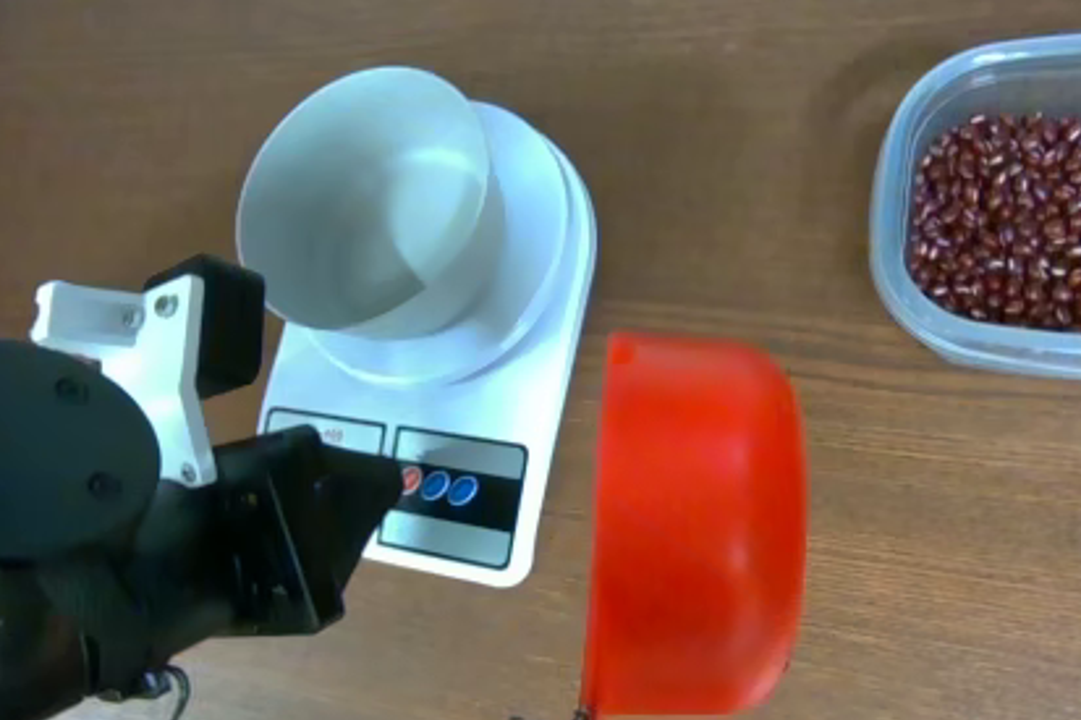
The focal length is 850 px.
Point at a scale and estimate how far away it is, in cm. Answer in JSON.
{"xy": [441, 401], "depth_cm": 39.2}
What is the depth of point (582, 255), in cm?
38.9
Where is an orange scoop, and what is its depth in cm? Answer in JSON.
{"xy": [697, 564], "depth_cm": 9.4}
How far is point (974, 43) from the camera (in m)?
0.38
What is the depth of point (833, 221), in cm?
38.1
